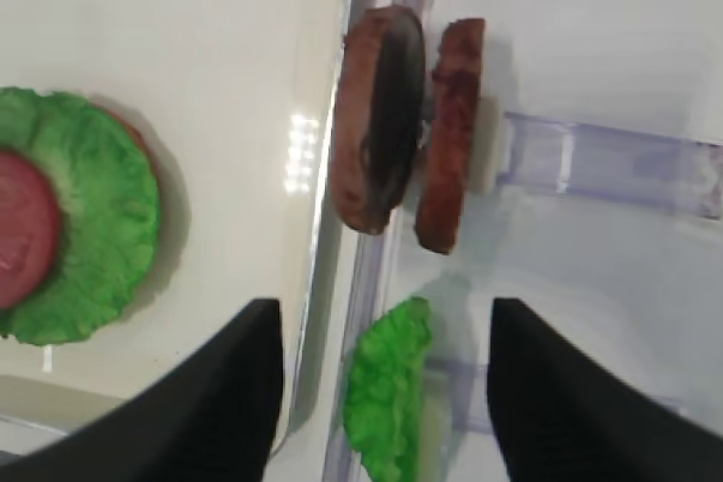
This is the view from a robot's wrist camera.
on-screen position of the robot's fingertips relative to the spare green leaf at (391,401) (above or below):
Above.
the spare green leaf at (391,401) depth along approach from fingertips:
12.4 centimeters.
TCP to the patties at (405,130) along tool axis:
13.9 centimeters.
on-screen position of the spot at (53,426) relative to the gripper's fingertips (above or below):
Below.
